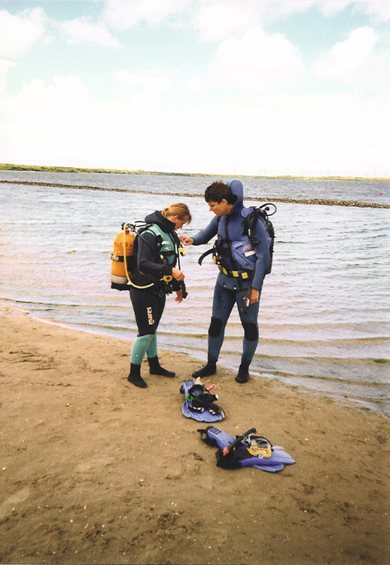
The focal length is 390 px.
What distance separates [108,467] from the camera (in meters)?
3.43

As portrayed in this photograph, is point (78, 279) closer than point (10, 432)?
No

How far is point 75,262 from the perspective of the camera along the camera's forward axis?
13102 mm

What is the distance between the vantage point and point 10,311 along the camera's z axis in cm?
802

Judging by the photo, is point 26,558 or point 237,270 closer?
point 26,558

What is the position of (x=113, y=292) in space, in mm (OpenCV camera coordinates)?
(-2056, 256, 9852)

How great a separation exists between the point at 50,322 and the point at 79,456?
4522mm

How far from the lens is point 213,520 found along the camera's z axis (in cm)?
295

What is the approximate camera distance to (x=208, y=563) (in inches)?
103

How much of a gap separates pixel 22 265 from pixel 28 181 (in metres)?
71.2

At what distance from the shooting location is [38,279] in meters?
10.9

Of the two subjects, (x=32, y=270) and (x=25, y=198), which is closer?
(x=32, y=270)

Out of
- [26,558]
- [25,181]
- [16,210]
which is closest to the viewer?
[26,558]

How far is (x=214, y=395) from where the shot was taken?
15.2 feet

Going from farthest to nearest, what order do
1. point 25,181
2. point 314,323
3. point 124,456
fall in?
1. point 25,181
2. point 314,323
3. point 124,456

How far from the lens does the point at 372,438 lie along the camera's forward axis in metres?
4.29

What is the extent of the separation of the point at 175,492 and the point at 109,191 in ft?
220

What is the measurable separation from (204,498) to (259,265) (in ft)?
8.81

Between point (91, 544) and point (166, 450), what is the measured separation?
3.81ft

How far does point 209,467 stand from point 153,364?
2.11m

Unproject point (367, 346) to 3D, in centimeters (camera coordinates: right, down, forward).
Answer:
(310, 114, 701)

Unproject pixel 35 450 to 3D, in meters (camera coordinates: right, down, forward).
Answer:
(-1.46, 1.54, 3.58)

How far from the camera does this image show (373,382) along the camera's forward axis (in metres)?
5.73
